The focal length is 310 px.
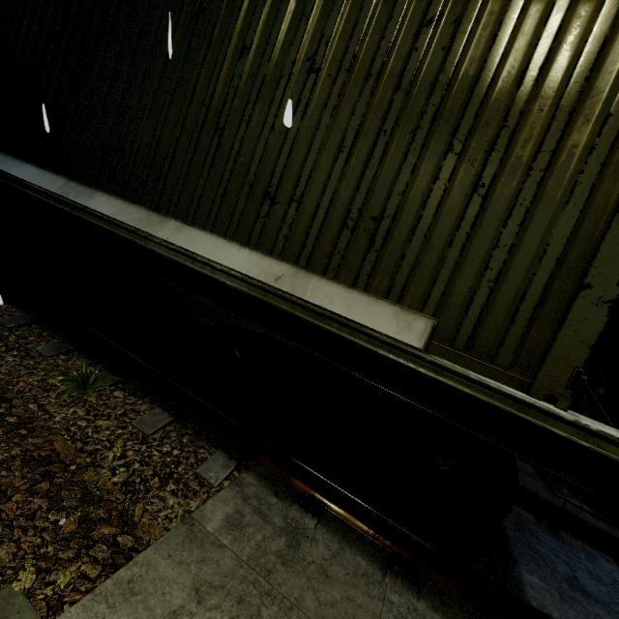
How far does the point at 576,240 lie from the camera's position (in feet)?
6.62

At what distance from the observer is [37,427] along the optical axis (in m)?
2.38

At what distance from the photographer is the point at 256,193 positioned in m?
2.97

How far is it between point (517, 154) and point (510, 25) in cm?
92

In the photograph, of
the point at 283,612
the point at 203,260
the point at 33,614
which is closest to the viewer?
the point at 33,614

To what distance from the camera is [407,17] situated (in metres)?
2.49

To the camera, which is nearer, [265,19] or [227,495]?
[227,495]

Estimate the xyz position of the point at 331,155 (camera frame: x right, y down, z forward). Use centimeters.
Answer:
(19, -134, 269)

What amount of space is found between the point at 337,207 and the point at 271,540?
251cm

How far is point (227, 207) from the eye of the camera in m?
3.09

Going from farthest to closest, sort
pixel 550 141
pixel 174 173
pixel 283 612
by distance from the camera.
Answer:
1. pixel 174 173
2. pixel 550 141
3. pixel 283 612

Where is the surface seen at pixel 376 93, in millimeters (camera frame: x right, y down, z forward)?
(554, -1782, 2551)

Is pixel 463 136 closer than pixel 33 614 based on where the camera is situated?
No

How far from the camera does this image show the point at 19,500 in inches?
68.9

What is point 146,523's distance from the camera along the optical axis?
1.98m

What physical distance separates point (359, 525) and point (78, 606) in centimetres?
177

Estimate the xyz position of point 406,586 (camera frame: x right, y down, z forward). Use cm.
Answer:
(64, 184, 205)

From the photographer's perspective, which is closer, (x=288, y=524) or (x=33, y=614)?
(x=33, y=614)

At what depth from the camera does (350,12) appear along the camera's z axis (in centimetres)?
268

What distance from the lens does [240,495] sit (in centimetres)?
229

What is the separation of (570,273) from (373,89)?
6.65 ft

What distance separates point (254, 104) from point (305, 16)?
86 centimetres

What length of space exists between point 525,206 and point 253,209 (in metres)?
2.20
